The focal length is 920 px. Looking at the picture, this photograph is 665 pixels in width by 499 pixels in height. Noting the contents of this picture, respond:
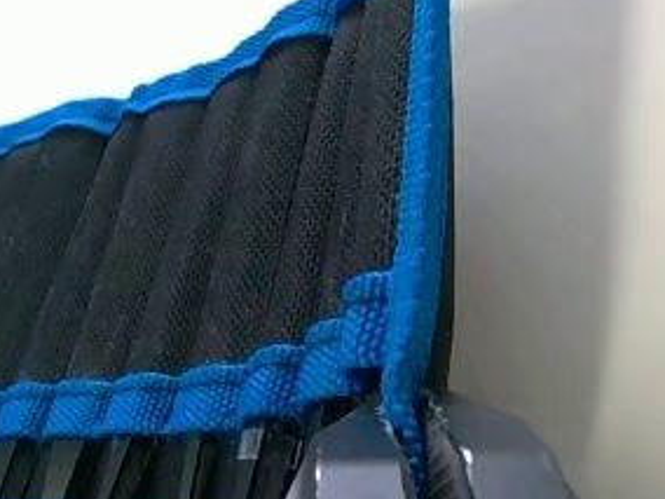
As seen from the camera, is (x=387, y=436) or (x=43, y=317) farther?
(x=43, y=317)

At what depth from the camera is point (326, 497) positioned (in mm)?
71

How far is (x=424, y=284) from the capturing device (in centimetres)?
10.7

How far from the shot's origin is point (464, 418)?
0.275ft

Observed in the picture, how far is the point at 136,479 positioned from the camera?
141mm

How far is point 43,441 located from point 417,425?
3.61 inches

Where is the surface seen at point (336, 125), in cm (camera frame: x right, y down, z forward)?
(0.1, -1.9, 14.9)

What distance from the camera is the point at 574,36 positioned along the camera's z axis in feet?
0.515

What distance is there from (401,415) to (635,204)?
58 millimetres

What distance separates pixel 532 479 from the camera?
0.073 metres

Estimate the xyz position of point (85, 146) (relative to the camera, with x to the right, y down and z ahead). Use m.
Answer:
(-0.055, -0.022, 0.207)

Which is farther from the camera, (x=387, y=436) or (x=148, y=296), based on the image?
(x=148, y=296)

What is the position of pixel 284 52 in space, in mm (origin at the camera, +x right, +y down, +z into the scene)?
(-9, -35, 171)

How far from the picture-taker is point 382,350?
4.25 inches

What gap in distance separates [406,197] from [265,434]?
0.040 m

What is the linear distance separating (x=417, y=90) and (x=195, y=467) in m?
0.062

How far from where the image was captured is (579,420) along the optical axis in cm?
11.8

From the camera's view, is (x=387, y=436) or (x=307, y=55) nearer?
(x=387, y=436)

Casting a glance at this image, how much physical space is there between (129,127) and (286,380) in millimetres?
89

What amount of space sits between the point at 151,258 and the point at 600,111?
79 mm

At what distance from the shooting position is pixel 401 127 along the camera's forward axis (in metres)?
0.119
